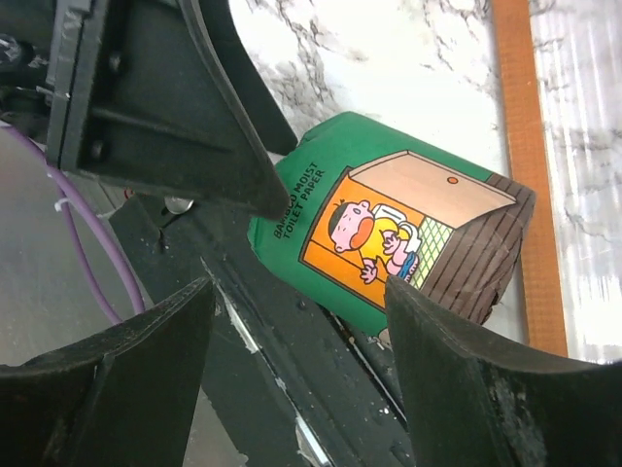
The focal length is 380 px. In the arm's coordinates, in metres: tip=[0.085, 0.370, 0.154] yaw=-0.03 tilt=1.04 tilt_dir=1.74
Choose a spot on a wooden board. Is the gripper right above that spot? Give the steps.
Wooden board: at (519, 119)
Spot straight below the gripper: (325, 286)
Gap right in the image ≈ 0.104 m
Gap up in the image ≈ 0.101 m
Image right, in the arm's axes = (cos(yaw), sin(yaw)) = (cos(-0.03), sin(-0.03)) = (1.000, -0.030)
Image up, in the arm's axes = (-sin(yaw), cos(yaw)) = (0.030, 1.000)
Move = gap right × image right + gap up × image up = 0.104 × (1.000, -0.030) + 0.101 × (0.030, 1.000) = (0.107, 0.098) m
Goal = tip + move = (0.085, 0.370) + (0.107, 0.098) = (0.192, 0.468) m
Distance to move = √(0.107² + 0.098²) = 0.145 m
Lined up (within 0.02 m)? 0.145 ≥ 0.02, so no
